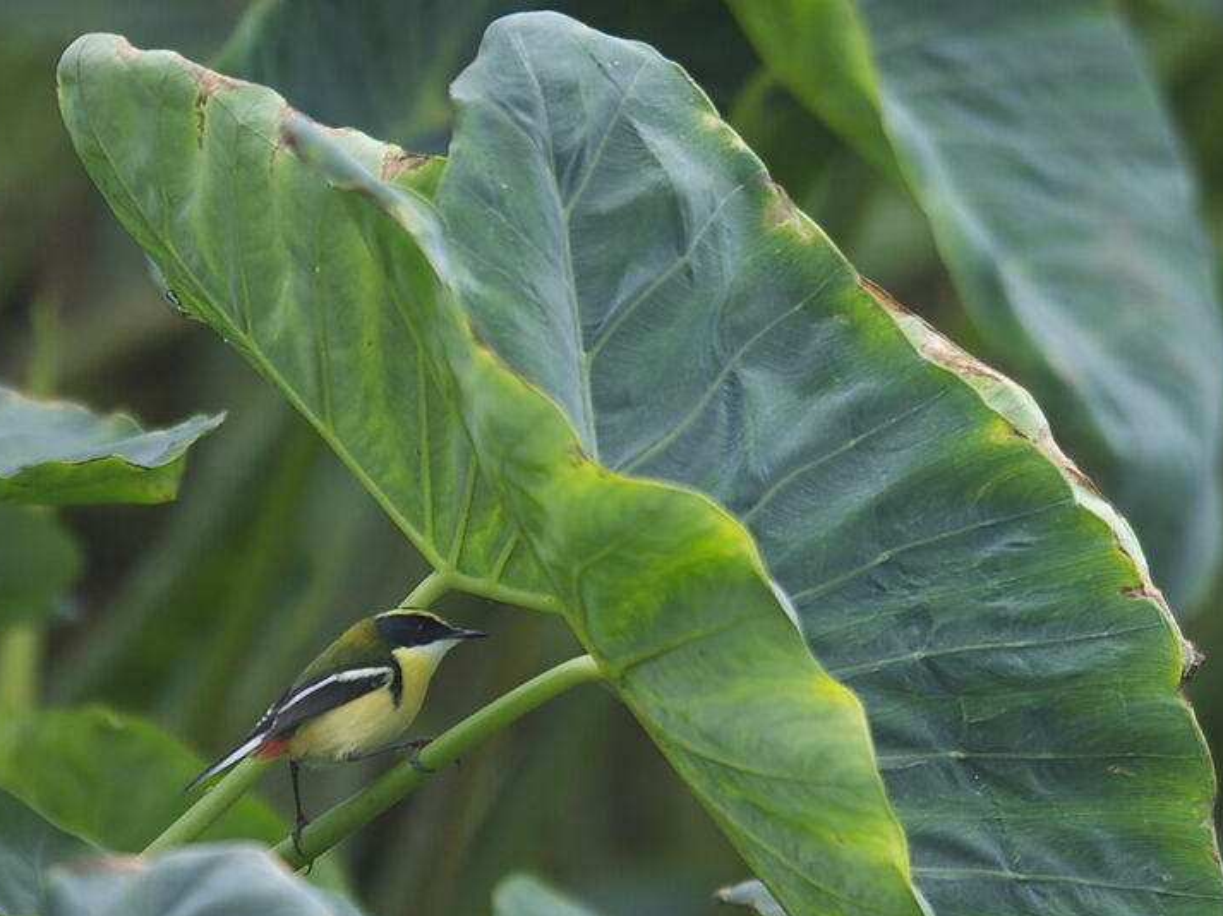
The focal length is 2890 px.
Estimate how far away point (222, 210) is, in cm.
88.9
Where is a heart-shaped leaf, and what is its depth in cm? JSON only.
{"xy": [817, 500], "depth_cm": 90.4}
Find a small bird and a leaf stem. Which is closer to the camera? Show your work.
Small bird: pixel (352, 699), depth ≈ 98.7 cm
Leaf stem: pixel (434, 759), depth ≈ 85.9 cm
Compare the depths: 85.9 < 98.7
Closer: leaf stem
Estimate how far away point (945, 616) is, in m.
0.894
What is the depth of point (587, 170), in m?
0.878
